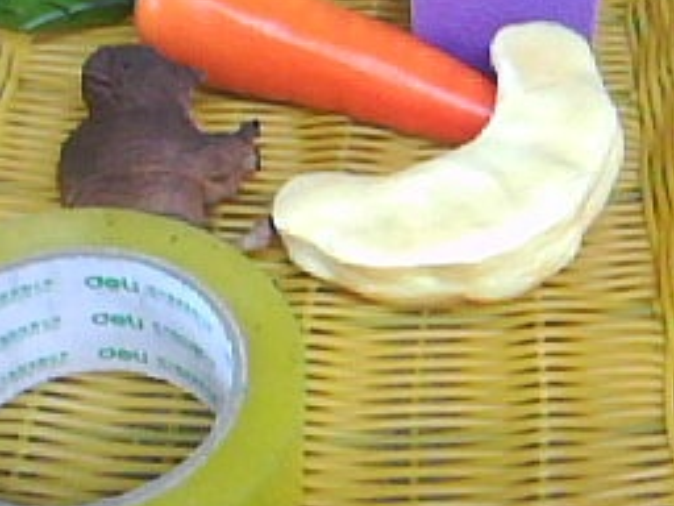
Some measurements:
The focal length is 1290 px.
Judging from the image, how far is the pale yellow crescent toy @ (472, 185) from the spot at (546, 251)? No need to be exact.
Approximately 28 millimeters.
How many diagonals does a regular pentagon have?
Five diagonals
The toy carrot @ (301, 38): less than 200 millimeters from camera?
No.
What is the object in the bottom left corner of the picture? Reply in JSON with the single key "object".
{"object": "roll of tape"}
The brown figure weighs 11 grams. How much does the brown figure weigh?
The brown figure weighs 11 grams.
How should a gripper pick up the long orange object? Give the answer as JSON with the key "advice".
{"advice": "Close the jaws across its narrow width near the middle, and grip firmly enough that the smooth surface does not slip."}
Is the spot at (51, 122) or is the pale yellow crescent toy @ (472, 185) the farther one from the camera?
The spot at (51, 122).
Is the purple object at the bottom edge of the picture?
No, at the top.
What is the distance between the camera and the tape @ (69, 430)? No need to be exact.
Approximately 354 millimeters.
